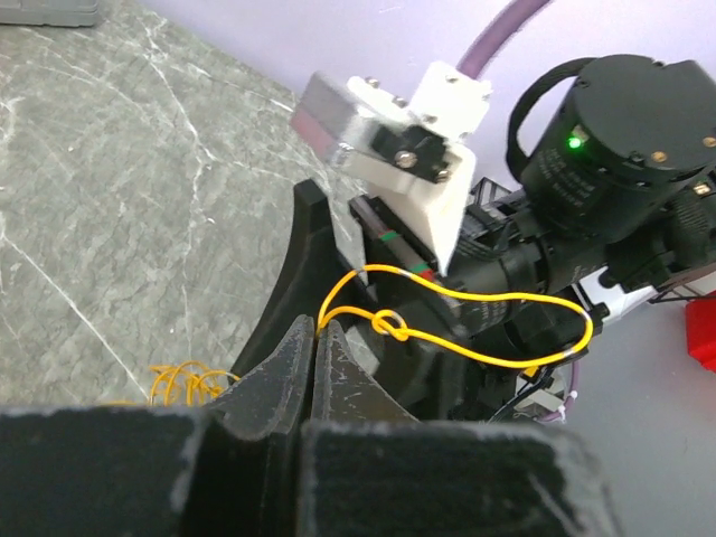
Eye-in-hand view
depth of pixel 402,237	20.0cm
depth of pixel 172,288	43.6cm
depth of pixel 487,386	50.2cm
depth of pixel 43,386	35.1cm
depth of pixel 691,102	18.0cm
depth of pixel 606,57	18.6cm
